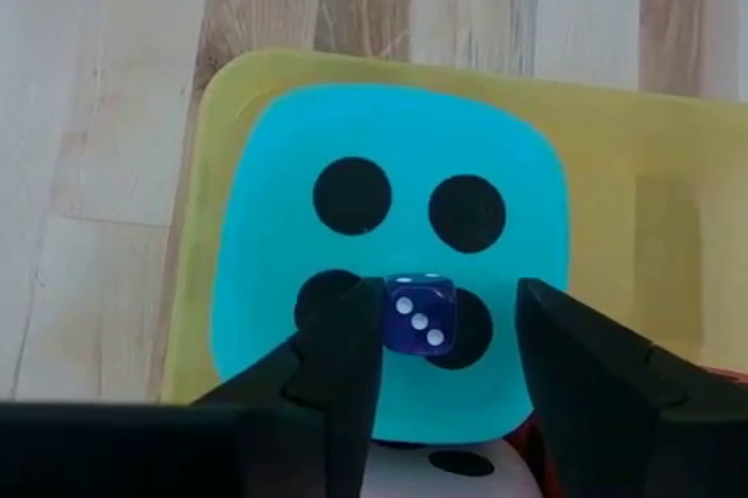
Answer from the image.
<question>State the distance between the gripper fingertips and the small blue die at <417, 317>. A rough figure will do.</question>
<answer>About 1 cm</answer>
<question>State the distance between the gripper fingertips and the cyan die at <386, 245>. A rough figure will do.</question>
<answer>About 2 cm</answer>
